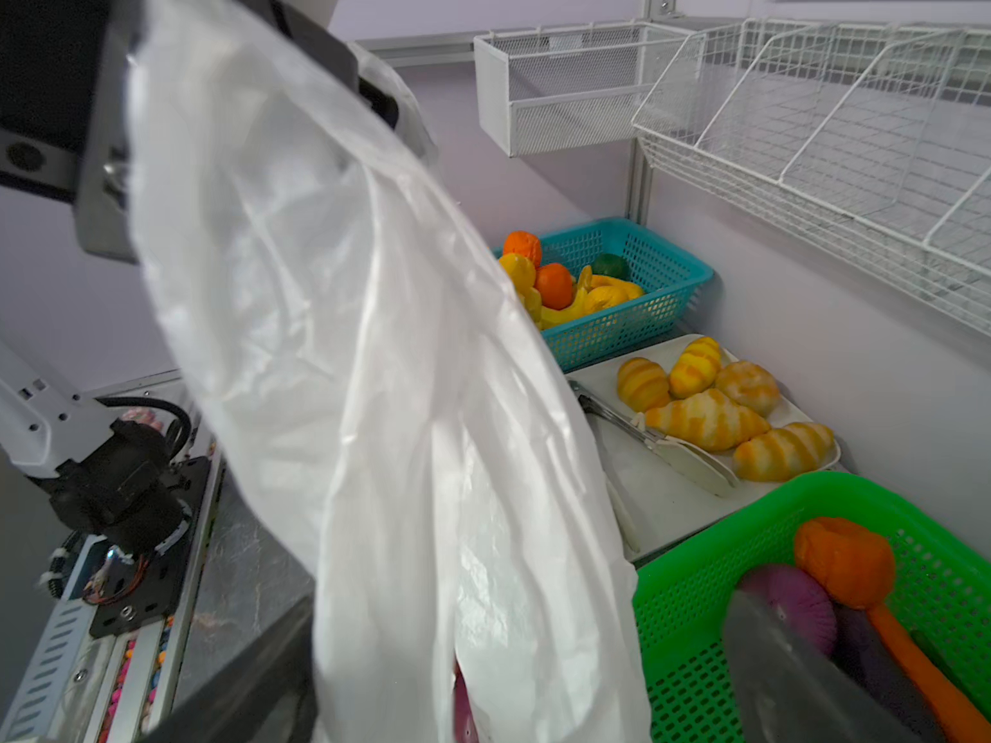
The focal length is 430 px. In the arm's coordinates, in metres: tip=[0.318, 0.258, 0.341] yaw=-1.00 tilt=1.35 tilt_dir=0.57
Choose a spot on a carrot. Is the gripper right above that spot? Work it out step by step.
Carrot: pixel (936, 687)
Spot straight below the gripper: below the image
Offset right in the image ≈ 0.299 m
Offset up in the image ≈ 0.065 m
Image right, in the arm's axes = (cos(yaw), sin(yaw)) = (cos(-1.00), sin(-1.00)) = (0.540, -0.841)
Image up, in the arm's axes = (-sin(yaw), cos(yaw)) = (0.841, 0.540)
Move = offset right · image right + offset up · image up = 0.299 · (0.540, -0.841) + 0.065 · (0.841, 0.540) = (0.216, -0.216) m
Target = tip + move = (0.318, 0.258) + (0.216, -0.216) = (0.534, 0.042) m
Length of the move = √(0.216² + (-0.216)²) = 0.305 m
Lined up (within 0.02 m)? 0.305 ≥ 0.02, so no
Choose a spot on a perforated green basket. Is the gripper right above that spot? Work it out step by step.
Perforated green basket: pixel (690, 667)
Spot straight below the gripper: below the image
Offset right in the image ≈ 0.133 m
Offset up in the image ≈ 0.093 m
Image right, in the arm's axes = (cos(yaw), sin(yaw)) = (cos(-1.00), sin(-1.00)) = (0.540, -0.841)
Image up, in the arm's axes = (-sin(yaw), cos(yaw)) = (0.841, 0.540)
Move = offset right · image right + offset up · image up = 0.133 · (0.540, -0.841) + 0.093 · (0.841, 0.540) = (0.150, -0.062) m
Target = tip + move = (0.318, 0.258) + (0.150, -0.062) = (0.468, 0.196) m
Length of the move = √(0.150² + (-0.062)²) = 0.162 m
Lined up (within 0.02 m)? 0.162 ≥ 0.02, so no
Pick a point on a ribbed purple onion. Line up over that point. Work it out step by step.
Ribbed purple onion: pixel (790, 601)
Spot straight below the gripper: below the image
Offset right in the image ≈ 0.206 m
Offset up in the image ≈ 0.114 m
Image right, in the arm's axes = (cos(yaw), sin(yaw)) = (cos(-1.00), sin(-1.00)) = (0.540, -0.841)
Image up, in the arm's axes = (-sin(yaw), cos(yaw)) = (0.841, 0.540)
Move = offset right · image right + offset up · image up = 0.206 · (0.540, -0.841) + 0.114 · (0.841, 0.540) = (0.207, -0.112) m
Target = tip + move = (0.318, 0.258) + (0.207, -0.112) = (0.525, 0.146) m
Length of the move = √(0.207² + (-0.112)²) = 0.235 m
Lined up before moving (within 0.02 m)? 0.235 ≥ 0.02, so no
